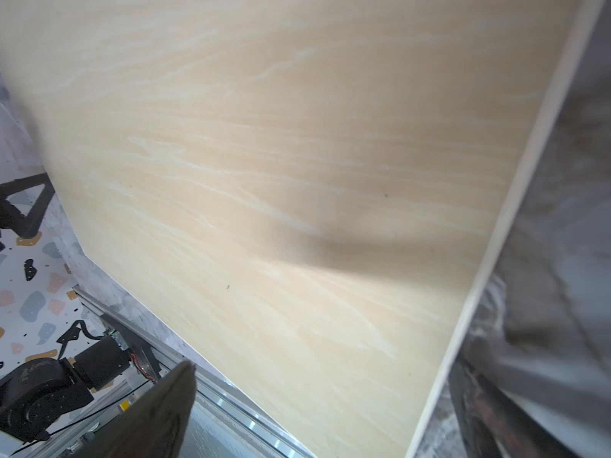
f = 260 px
the spot at pixel (591, 235) z distance from camera (centimeters):
5.7
the spot at pixel (110, 119) range from camera (centimeters):
17.5
the spot at pixel (275, 42) / the spot at pixel (110, 119) distance (centimeters):
14.9
depth at the spot at pixel (55, 33) (centimeters):
17.4
depth at the spot at pixel (275, 42) (centimeters):
8.1
line length the spot at pixel (480, 213) to the spot at pixel (218, 280) (centimeters):
15.2
the spot at pixel (218, 280) depth (centimeters):
17.3
Euclidean the spot at pixel (55, 33)–the spot at pixel (362, 61) (centimeters):
21.6
